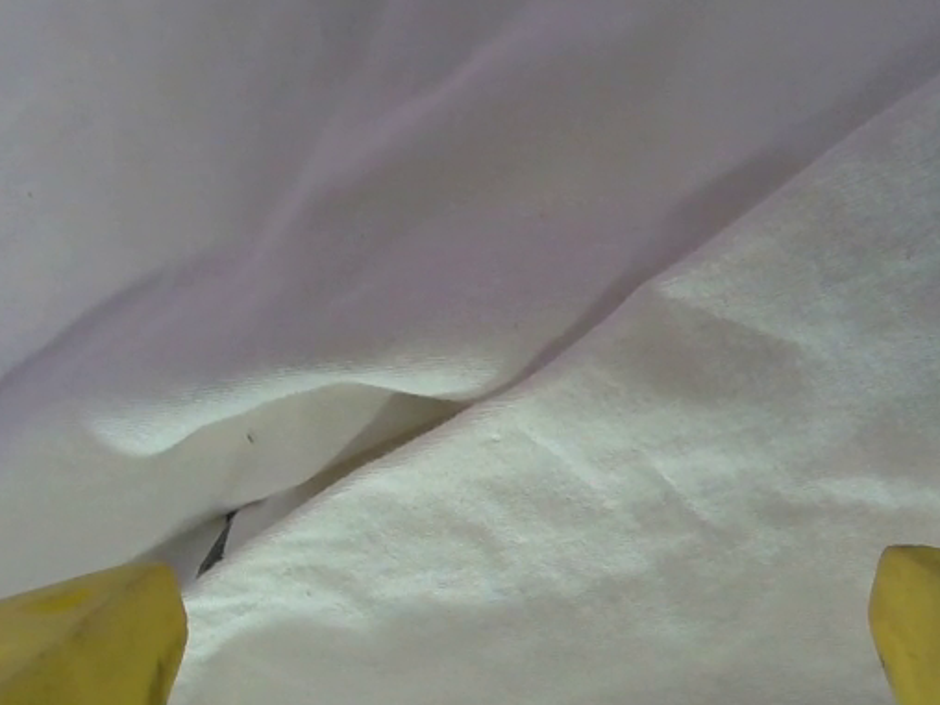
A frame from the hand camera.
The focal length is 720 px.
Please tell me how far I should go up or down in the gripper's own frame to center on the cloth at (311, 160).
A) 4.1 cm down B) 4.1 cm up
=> B
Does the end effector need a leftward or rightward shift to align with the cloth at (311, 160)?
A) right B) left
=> B
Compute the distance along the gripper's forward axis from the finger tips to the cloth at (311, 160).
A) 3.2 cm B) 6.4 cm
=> B
